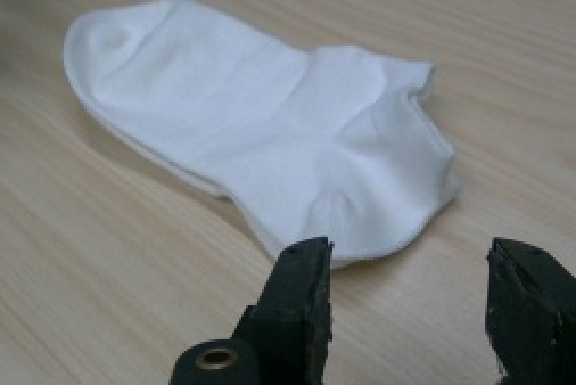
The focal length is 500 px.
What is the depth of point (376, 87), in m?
0.184
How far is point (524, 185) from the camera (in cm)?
17.9
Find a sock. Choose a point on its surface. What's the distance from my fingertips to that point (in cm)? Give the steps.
Where the fingertips would meet: pixel (404, 283), depth ~ 11.2 cm
Sock: pixel (274, 121), depth ~ 19.3 cm
Ahead = object depth - fingertip depth = 19.3 - 11.2 = 8.1 cm
Right of the fingertips ~ -4.4 cm
Down from the fingertips ~ -5.7 cm
Straight-line distance = sqrt(ahead**2 + right**2 + down**2) = sqrt(8.1**2 + (-4.4)**2 + (-5.7)**2) = 10.8 cm
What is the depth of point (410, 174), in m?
0.170
